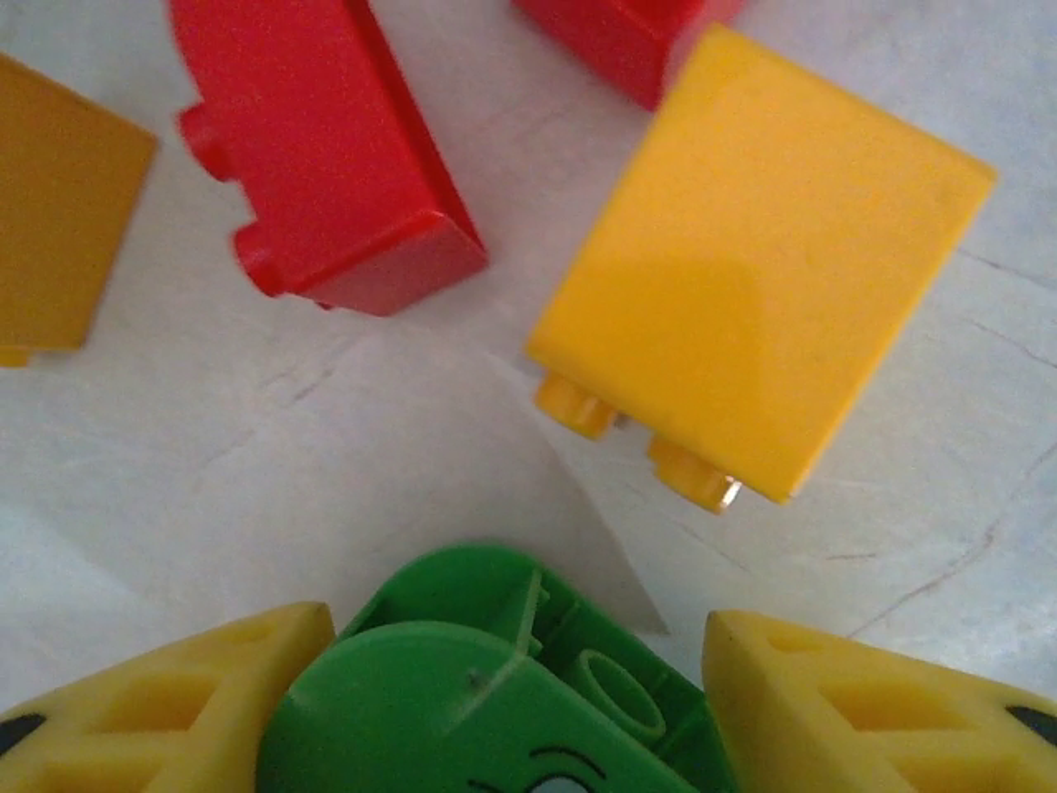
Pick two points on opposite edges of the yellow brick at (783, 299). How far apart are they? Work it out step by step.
Actual span ≈ 3.1 cm
Endpoints: (612, 197), (882, 359)
Span in pixels = √((882 - 612)² + (359 - 197)²) = 315 px
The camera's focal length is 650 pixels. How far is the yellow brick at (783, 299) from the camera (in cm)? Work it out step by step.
Distance = focal length × actual span / span in pixels = 650 × 3.1 / 315 = 6.4 cm
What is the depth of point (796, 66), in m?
0.063
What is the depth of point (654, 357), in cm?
6.6
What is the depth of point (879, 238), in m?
0.062
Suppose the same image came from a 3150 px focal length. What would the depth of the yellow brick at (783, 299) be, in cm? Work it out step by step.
Distance = focal length × actual span / span in pixels = 3150 × 3.1 / 315 = 31.0 cm
